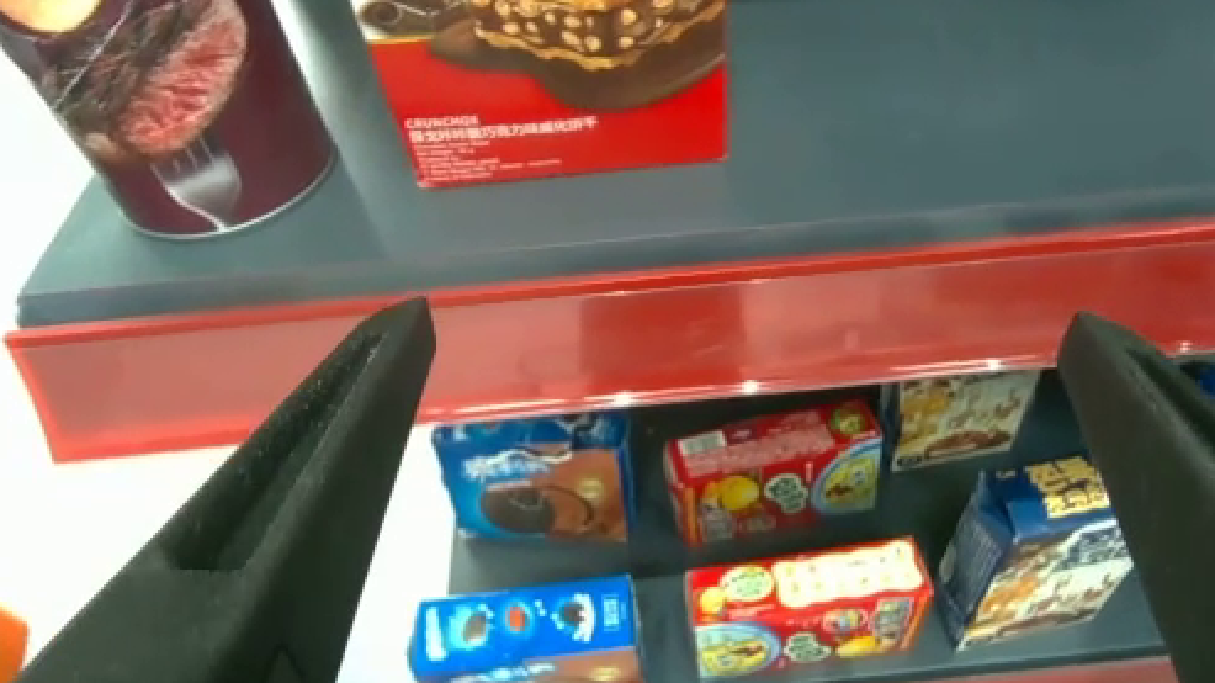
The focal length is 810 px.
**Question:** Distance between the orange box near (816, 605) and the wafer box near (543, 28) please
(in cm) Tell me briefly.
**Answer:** approx 34.9 centimeters

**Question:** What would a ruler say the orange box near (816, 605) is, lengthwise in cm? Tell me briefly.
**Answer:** My estimate is 13.5 centimeters.

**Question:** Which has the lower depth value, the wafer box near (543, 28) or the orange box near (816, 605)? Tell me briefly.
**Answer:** Looks like the wafer box.

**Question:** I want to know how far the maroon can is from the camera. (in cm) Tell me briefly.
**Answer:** I'd estimate 17.4 centimeters.

